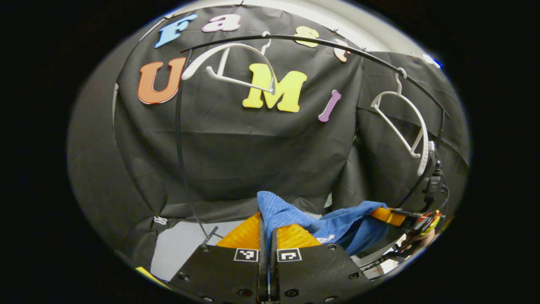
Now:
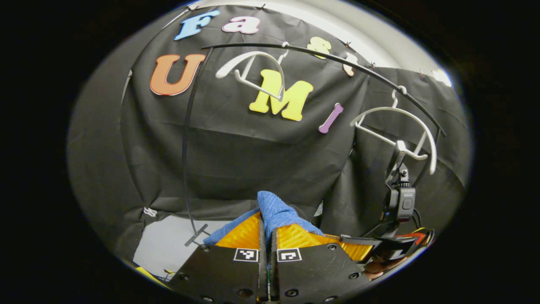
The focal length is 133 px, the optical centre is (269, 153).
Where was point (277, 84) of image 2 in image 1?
[267, 77]
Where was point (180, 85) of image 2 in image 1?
[168, 92]
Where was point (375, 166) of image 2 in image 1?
[381, 151]
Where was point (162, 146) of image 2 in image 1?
[161, 155]
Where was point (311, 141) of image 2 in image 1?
[312, 131]
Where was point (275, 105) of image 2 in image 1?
[269, 98]
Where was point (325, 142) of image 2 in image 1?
[327, 130]
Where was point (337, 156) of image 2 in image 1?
[341, 144]
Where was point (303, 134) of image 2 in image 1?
[303, 125]
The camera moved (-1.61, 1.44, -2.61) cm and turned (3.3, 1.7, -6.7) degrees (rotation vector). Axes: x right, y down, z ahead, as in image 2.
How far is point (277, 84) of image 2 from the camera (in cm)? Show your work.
Match in image 1: (267, 77)
Lens distortion: too large to triangulate
Depth ≈ 62.7 cm
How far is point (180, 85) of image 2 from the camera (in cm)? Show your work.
Match in image 1: (168, 92)
Lens distortion: too large to triangulate
Depth ≈ 47.0 cm
